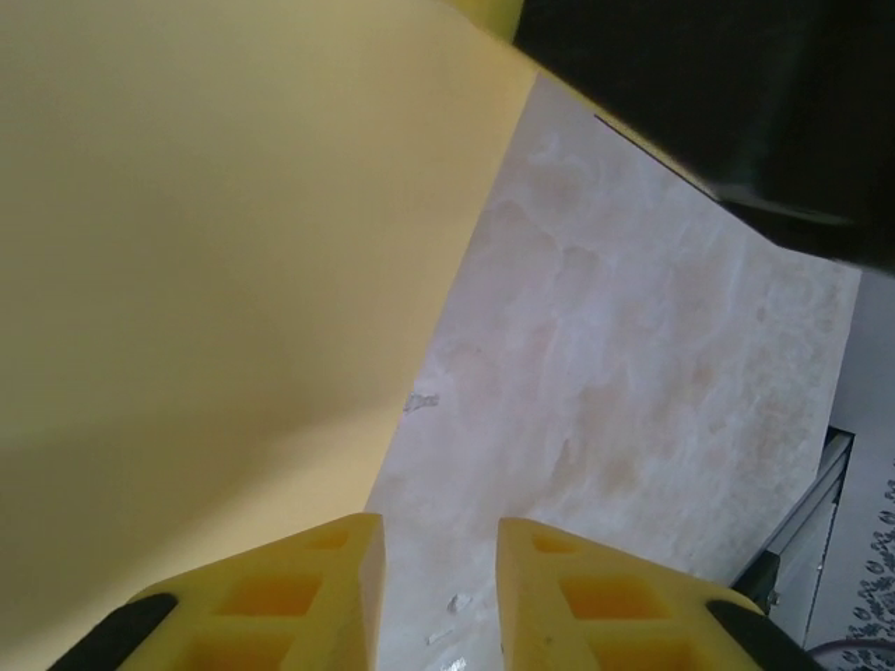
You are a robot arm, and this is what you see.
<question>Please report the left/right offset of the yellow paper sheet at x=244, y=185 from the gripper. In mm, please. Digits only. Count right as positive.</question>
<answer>-34</answer>
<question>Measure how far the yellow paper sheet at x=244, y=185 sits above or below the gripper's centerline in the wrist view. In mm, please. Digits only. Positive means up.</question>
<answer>55</answer>
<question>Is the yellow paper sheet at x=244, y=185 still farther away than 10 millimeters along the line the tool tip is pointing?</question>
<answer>Yes.</answer>
